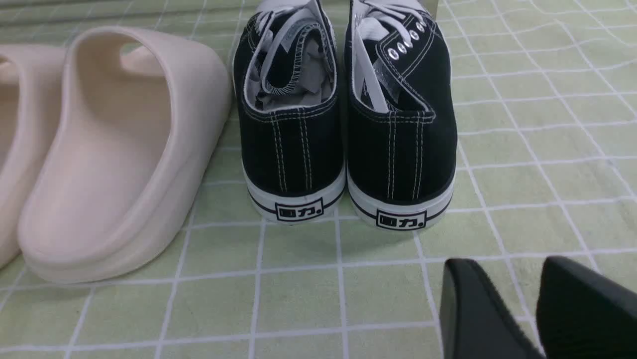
From the camera, how far is the point at 177,106 (mm)? Number only. Answer: 317
From the camera, how far is the point at 332,198 (mm)? Number only. Answer: 307
From the camera, how far is the point at 475,237 (mm)? Number only. Answer: 289
From the camera, how far is the point at 135,133 (mm)? Number only. Answer: 353
From the camera, how far is the point at 6,170 (mm)? Number only. Answer: 288
From the camera, how far is the point at 552,245 (mm)? Number only. Answer: 280
What depth would a depth sensor at the camera report for the point at 409,234 (mm)? Number only. Answer: 295
What's the straight distance from the point at 409,234 over to the point at 6,170 (mm)? Number only. Answer: 262
